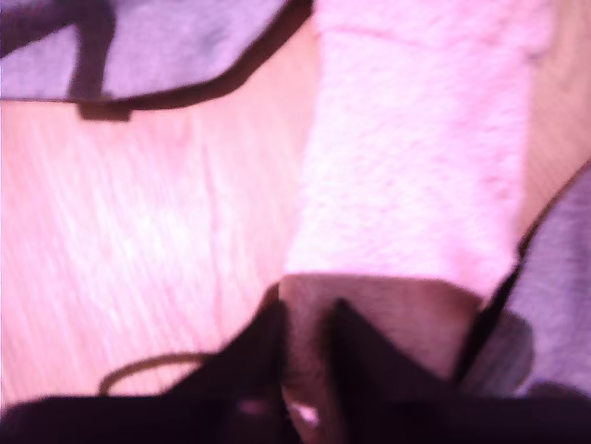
**For the fuzzy blue-purple sock seen at [553, 305] and point [269, 385], which is farther from the camera?**
The fuzzy blue-purple sock seen at [553, 305].

**distance camera the fluffy pale pink-white sock seen at [416, 166]
Give it in inches. No need to be exact. Don't use digits.**
Six inches.

**Next, the distance between the fuzzy blue-purple sock seen at [553, 305] and the fluffy pale pink-white sock seen at [416, 166]. Give it in inches. No need to be exact. Don't use digits.**
Three inches.

**What's the depth to point [81, 366] in inches? No need to be exact. Don't use digits.**
Six inches.

**How much distance separates the camera from point [413, 325] in inches? No need to be exact. Don't use digits.**
Six inches.

**Where along the depth axis is point [334, 144], counting from the camera in inches? No need to be exact. Don't use digits.**
Six inches.

**What is the distance between the camera and point [464, 251] in inches? No need to be exact. Don't use digits.**
Six inches.

